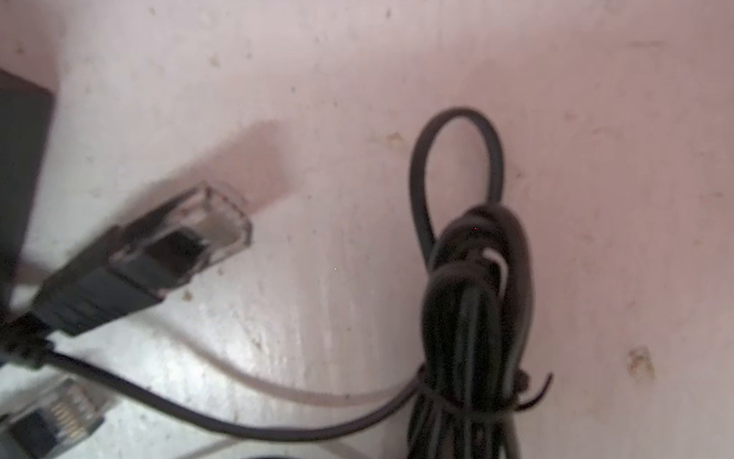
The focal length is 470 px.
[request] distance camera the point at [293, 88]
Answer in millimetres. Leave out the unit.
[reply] 86
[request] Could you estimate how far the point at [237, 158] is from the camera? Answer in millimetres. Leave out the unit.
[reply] 89
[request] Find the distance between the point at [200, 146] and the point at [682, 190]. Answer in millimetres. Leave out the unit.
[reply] 90
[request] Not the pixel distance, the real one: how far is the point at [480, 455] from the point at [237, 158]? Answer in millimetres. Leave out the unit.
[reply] 71
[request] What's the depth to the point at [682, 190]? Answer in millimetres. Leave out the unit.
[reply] 86
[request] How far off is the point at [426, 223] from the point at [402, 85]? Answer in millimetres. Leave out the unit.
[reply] 24
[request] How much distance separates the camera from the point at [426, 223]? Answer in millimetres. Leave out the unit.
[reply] 90
